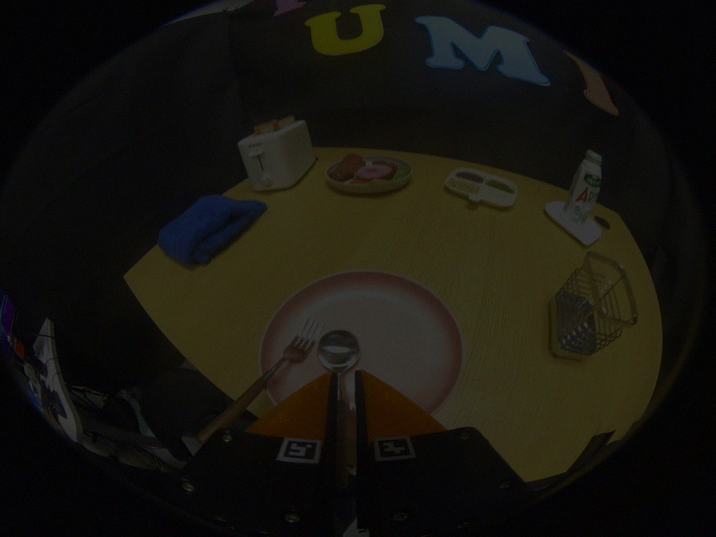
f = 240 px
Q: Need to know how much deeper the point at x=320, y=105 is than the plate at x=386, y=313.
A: ~17.0in
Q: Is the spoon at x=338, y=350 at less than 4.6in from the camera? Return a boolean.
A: false
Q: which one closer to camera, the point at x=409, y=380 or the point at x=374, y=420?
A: the point at x=374, y=420
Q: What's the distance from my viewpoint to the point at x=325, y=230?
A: ~16.2in
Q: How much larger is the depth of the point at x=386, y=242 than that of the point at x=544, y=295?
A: ~4.2in
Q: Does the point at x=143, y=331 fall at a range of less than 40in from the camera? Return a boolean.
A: true
